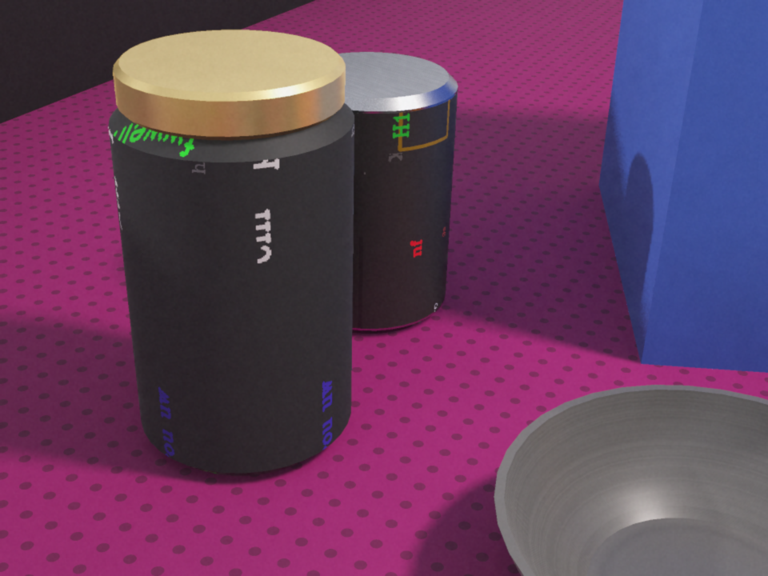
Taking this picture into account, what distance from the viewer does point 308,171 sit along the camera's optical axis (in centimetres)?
32.1

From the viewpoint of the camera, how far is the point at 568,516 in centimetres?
34.0

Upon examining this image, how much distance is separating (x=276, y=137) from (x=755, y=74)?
0.187 m

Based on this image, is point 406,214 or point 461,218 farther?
point 461,218

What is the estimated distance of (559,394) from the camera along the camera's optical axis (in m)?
0.424

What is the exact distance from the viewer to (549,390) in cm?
42.7

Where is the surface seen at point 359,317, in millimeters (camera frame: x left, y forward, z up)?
(11, 454, -13)

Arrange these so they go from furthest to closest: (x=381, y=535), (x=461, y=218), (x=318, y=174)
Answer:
(x=461, y=218) > (x=381, y=535) > (x=318, y=174)

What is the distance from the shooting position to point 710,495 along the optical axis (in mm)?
356

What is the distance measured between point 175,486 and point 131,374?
0.078m

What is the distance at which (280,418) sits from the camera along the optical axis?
0.358 m

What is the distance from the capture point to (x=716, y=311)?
43.1cm

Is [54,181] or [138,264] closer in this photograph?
[138,264]

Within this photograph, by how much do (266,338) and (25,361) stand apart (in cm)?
14.9

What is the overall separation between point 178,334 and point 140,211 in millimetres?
43

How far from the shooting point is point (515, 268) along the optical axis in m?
0.522

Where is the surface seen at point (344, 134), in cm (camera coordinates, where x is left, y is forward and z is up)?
(1.3, 33.2, 5.0)

